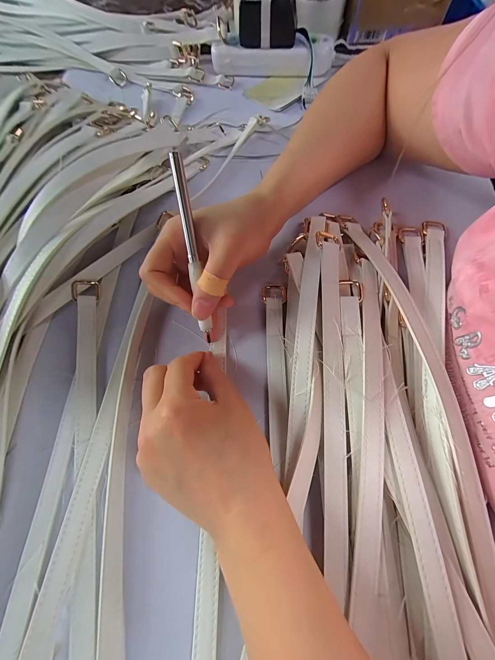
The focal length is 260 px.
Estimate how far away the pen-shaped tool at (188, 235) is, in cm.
19.8
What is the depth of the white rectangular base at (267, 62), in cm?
39.0
